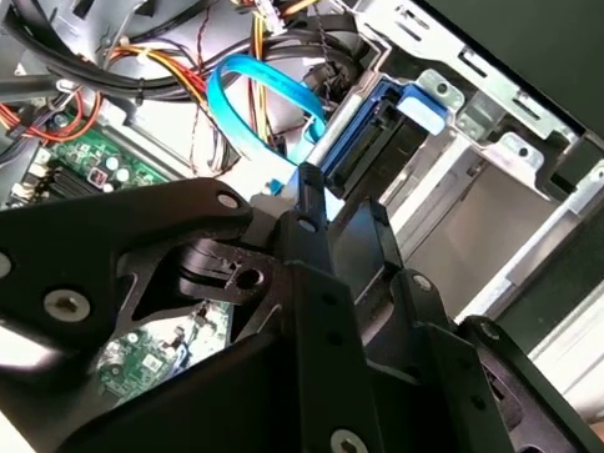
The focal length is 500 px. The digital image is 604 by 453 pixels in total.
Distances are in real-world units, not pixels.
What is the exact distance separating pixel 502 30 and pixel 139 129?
0.833ft

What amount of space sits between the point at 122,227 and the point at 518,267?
13.9 cm

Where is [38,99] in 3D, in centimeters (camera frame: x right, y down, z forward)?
(-15.9, -7.7, 30.0)

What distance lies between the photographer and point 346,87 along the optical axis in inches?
11.28

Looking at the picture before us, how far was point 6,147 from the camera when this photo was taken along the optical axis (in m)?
0.34

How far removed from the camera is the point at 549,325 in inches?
6.76

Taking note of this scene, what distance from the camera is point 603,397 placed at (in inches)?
14.73

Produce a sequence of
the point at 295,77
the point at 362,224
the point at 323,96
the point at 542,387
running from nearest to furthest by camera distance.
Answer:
the point at 542,387, the point at 362,224, the point at 323,96, the point at 295,77

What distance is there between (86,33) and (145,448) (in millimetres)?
263

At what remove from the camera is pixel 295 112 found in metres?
0.32

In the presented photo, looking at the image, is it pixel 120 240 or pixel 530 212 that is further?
pixel 530 212

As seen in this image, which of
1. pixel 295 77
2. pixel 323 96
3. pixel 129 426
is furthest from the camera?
pixel 295 77

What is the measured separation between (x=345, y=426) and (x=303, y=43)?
21.9 cm

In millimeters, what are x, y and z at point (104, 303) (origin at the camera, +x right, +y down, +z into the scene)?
(-28, 11, 71)

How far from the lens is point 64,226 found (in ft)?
0.26

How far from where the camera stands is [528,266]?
17.2 cm

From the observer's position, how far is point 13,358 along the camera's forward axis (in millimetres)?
65

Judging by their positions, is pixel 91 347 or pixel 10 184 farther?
pixel 10 184

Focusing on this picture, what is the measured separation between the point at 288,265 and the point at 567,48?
11.1 cm

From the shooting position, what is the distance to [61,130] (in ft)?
1.01

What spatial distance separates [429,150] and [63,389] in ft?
0.49

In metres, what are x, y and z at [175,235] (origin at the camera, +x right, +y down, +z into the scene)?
(-0.024, 0.002, 0.094)
